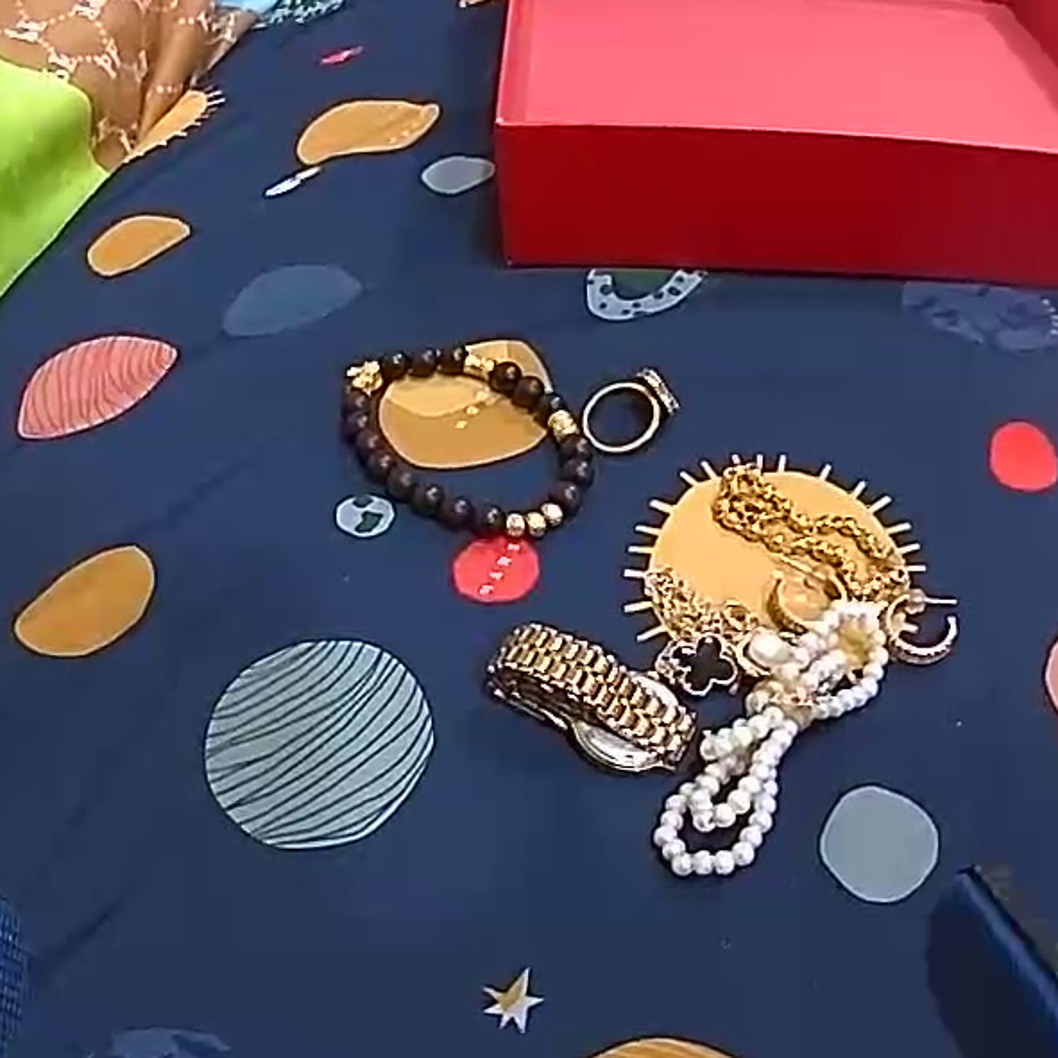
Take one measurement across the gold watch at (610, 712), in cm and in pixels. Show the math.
Real span ≈ 4.3 cm
Edge pixels: (500, 646), (687, 758)
Span in pixels = √((687 - 500)² + (758 - 646)²) = 218 px
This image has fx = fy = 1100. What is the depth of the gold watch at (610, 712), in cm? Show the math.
Distance from the camera = focal length × real span / span in pixels = 1100 × 4.3 / 218 = 21.7 cm
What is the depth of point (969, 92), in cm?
37.6
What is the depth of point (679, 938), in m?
0.192
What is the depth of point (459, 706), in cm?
22.7
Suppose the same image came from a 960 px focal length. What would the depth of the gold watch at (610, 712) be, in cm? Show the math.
Distance from the camera = focal length × real span / span in pixels = 960 × 4.3 / 218 = 18.9 cm
